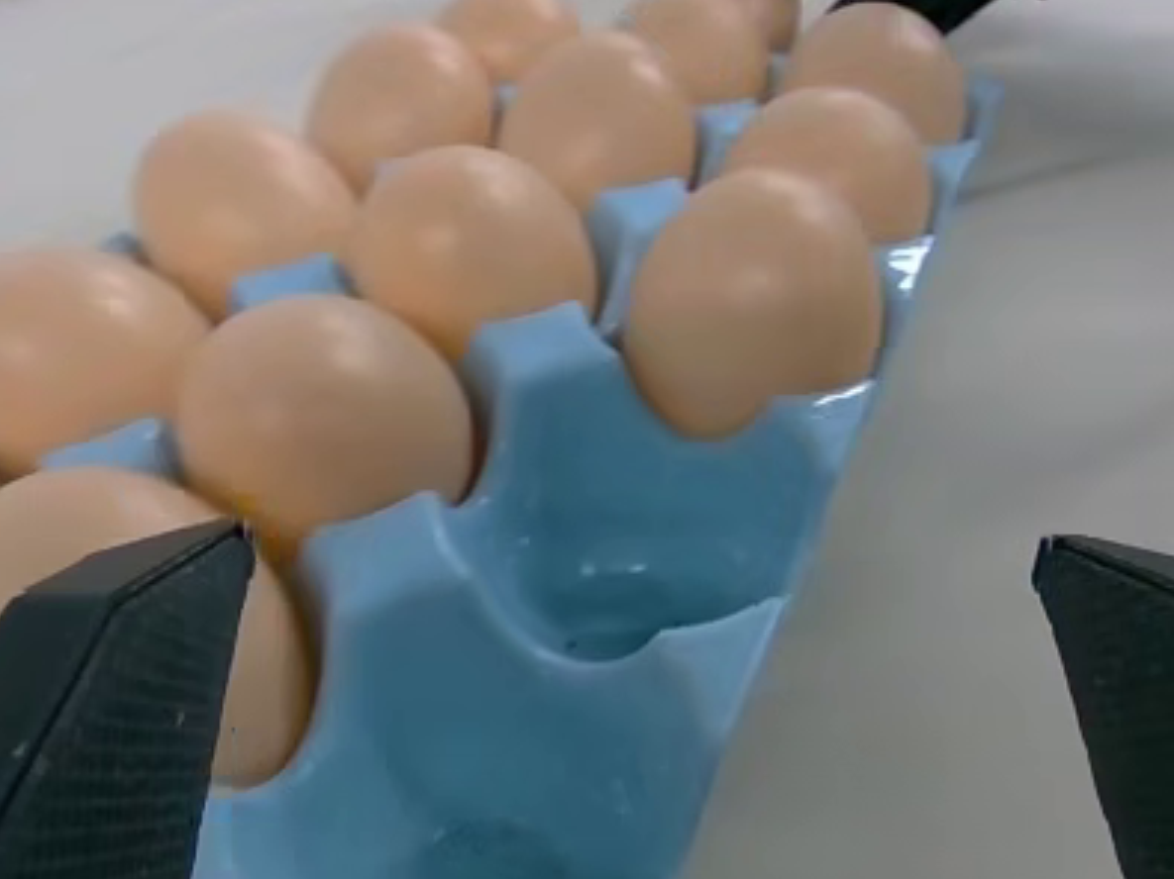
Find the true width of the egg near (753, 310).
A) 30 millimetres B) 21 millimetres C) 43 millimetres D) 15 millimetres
C
